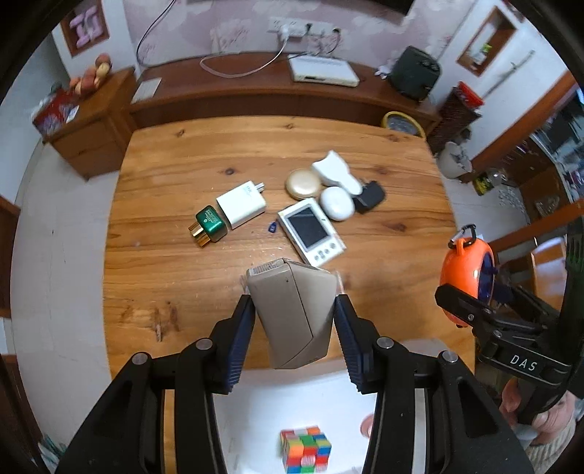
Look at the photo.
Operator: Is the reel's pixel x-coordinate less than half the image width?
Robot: no
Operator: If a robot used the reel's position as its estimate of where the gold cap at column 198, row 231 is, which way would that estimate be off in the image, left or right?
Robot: right
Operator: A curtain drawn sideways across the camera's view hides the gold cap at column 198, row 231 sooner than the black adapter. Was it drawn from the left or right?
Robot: left
